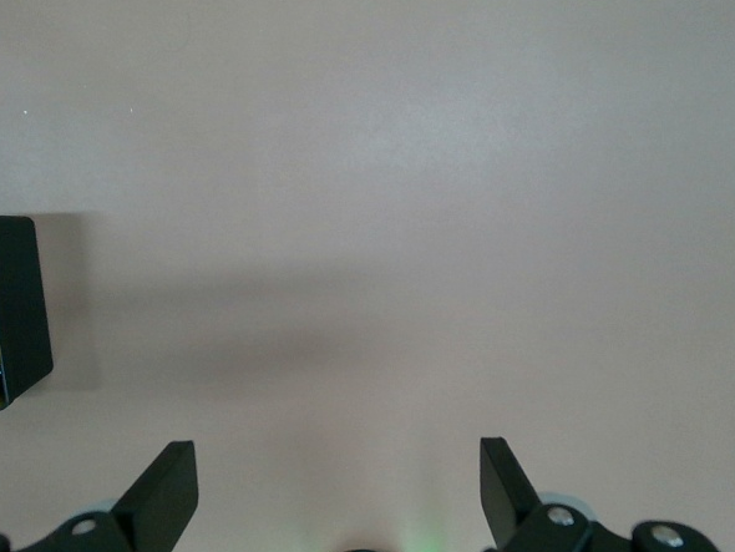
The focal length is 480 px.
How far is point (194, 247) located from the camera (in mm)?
652

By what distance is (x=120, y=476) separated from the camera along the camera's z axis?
0.71 m

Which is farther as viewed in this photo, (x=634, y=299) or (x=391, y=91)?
(x=634, y=299)

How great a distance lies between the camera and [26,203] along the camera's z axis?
2.107 ft

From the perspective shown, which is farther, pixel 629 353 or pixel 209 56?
pixel 629 353

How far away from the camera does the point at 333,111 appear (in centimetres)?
62.1

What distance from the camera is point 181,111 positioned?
2.041 ft

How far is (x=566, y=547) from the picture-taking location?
9.4cm

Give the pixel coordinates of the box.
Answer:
(19, 308)

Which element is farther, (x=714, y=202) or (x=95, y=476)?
(x=95, y=476)

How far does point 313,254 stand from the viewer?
2.142 ft

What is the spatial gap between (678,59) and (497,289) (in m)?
0.37

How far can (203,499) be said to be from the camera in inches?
28.18

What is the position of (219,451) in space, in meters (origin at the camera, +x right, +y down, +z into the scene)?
(-0.215, 0.256, 0.703)

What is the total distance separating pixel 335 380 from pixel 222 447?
0.20 m

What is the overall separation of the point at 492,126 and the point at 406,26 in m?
0.17

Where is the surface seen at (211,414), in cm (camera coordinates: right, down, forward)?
(-22.4, 19.9, 69.3)

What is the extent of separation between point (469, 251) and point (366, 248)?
13.8 cm
